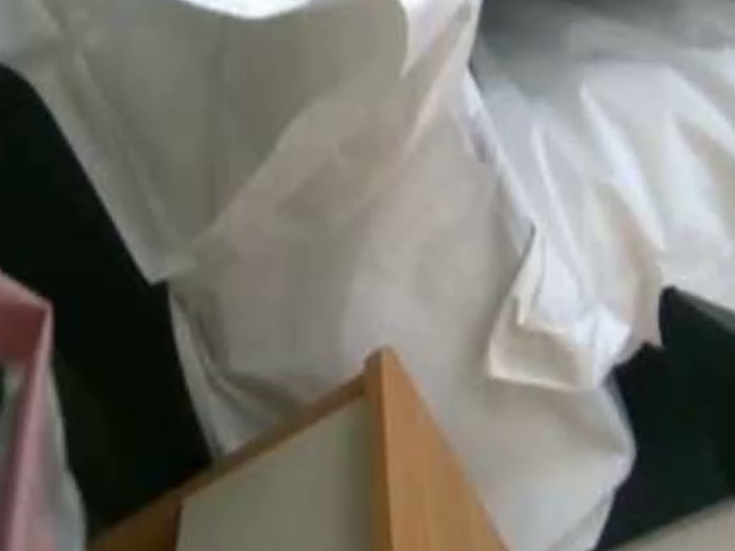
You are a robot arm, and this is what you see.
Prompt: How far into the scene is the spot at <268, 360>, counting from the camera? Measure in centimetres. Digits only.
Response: 55.9

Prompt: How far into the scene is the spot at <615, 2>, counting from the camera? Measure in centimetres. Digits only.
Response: 66.5

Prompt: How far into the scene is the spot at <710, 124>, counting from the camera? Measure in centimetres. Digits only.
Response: 62.0

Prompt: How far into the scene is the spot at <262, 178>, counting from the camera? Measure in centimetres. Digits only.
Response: 36.0

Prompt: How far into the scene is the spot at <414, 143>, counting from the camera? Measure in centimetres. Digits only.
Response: 37.4

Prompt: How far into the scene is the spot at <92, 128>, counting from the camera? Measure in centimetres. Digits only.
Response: 44.3

